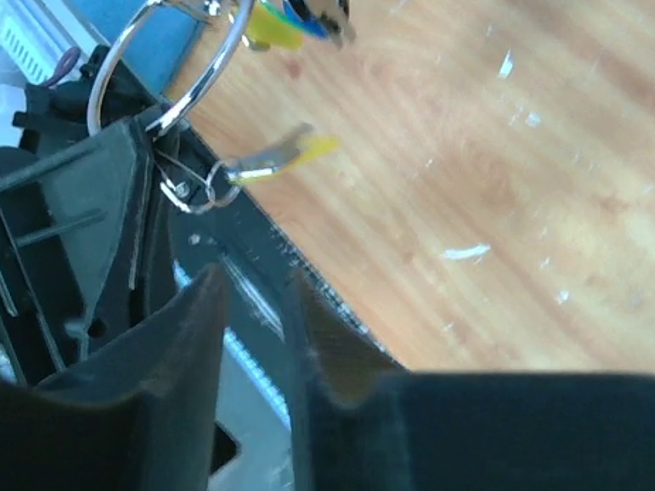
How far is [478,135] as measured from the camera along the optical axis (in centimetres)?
40.8

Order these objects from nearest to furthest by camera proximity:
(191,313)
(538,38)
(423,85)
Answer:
1. (191,313)
2. (538,38)
3. (423,85)

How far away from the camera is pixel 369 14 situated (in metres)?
0.426

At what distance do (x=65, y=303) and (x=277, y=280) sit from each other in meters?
0.312

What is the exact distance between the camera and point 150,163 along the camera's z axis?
16.1 cm

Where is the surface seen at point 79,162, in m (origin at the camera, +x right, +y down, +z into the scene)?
(-0.084, -0.028, 0.178)

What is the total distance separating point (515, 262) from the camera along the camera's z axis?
414 millimetres

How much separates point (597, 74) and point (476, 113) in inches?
3.15

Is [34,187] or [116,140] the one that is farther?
[34,187]

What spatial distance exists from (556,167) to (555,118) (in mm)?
34

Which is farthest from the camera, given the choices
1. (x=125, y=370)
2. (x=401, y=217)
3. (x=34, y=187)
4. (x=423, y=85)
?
(x=401, y=217)

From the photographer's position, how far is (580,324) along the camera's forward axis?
1.319 feet

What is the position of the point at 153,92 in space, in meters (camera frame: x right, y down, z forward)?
(-0.174, -0.153, 0.528)

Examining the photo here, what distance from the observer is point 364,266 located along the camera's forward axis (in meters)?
0.471

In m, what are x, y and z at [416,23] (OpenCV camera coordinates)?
(0.067, -0.168, 0.412)

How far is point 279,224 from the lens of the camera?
0.502m

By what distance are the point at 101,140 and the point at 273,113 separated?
32.9 centimetres

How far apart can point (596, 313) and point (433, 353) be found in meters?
0.122

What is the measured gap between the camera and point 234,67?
493mm

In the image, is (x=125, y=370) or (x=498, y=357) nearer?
(x=125, y=370)

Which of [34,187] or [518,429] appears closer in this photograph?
[518,429]

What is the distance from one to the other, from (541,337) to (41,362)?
13.19 inches

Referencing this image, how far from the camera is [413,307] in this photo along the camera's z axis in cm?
45.7
